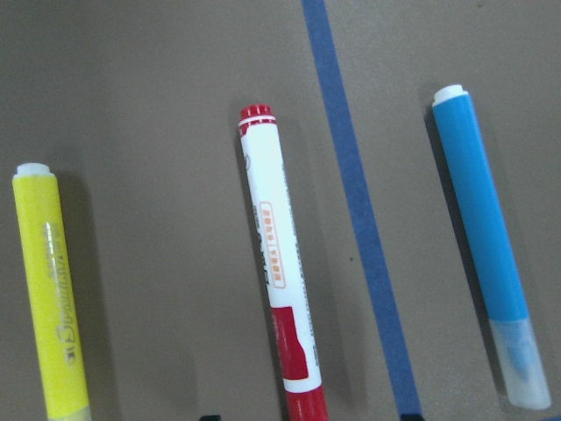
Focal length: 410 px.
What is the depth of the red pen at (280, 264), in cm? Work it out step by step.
Actual size ≈ 1.5 cm
Endpoints: (264, 267), (300, 261)
Size in the image = √((300 - 264)² + (267 - 261)²) = 36 px
Distance from the camera = focal length · actual size / size in the image = 410 · 1.5 / 36 = 17.1 cm
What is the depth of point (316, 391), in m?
0.16
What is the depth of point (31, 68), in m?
0.17
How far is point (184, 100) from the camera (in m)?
0.17
